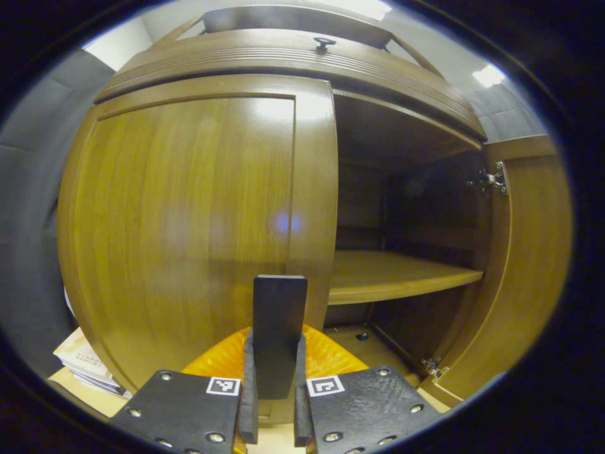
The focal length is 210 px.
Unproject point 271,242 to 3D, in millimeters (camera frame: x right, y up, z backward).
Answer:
(-23, -13, -150)

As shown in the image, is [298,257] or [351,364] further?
[298,257]

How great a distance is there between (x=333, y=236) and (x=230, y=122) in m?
0.135

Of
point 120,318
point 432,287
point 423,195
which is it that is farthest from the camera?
point 423,195

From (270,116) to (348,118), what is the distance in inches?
5.49

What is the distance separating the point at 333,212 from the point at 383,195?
461 millimetres

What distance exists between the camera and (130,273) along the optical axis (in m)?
0.125

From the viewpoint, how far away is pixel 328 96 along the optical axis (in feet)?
0.500

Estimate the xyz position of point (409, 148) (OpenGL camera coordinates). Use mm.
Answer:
(197, 157, -302)

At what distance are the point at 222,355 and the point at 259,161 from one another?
0.153 m

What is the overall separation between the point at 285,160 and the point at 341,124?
0.168 meters

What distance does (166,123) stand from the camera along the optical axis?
0.124 metres

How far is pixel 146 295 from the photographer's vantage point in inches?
5.09

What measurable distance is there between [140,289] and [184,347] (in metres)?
0.078

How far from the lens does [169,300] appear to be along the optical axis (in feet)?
0.443

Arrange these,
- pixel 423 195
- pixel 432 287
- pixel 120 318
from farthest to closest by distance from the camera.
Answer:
pixel 423 195 > pixel 432 287 > pixel 120 318

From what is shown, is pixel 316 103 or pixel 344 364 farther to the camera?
pixel 316 103

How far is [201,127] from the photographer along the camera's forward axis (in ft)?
0.434

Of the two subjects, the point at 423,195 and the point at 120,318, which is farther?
the point at 423,195

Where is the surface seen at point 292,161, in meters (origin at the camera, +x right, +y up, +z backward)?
(-0.007, 0.058, -0.150)

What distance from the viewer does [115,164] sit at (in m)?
0.114

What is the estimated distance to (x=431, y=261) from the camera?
1.036 feet

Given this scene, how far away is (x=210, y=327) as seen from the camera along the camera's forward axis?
143mm
